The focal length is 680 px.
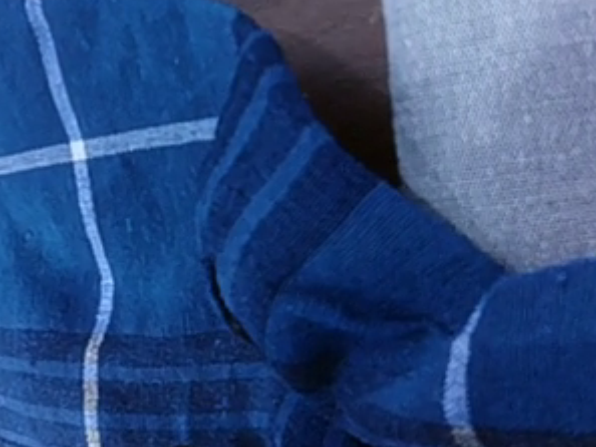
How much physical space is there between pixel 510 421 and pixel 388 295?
0.02 m

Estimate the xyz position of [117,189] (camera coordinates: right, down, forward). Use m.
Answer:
(-0.031, -0.006, 0.116)

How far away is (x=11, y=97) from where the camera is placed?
0.12m

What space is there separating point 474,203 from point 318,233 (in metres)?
0.02

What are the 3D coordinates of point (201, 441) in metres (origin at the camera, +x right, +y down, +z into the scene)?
(-0.016, 0.037, 0.110)

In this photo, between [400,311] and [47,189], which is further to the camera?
[47,189]

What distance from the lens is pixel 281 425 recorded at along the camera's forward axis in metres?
0.11

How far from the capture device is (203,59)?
0.349 feet

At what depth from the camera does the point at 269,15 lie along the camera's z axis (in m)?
0.12

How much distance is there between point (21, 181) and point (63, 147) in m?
0.01

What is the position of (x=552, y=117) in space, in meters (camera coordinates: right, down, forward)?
(0.027, -0.011, 0.067)

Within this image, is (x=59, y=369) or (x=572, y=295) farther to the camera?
(x=59, y=369)

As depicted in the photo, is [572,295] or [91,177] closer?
[572,295]

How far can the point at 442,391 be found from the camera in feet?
0.23

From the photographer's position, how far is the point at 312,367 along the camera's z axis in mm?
82

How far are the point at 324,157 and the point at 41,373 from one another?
2.99 inches

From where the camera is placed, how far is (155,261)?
0.378 ft

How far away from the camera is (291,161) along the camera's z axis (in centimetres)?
8.4

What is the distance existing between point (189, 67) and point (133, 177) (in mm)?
22

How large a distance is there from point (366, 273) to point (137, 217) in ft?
0.17

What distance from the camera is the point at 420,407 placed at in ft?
0.24
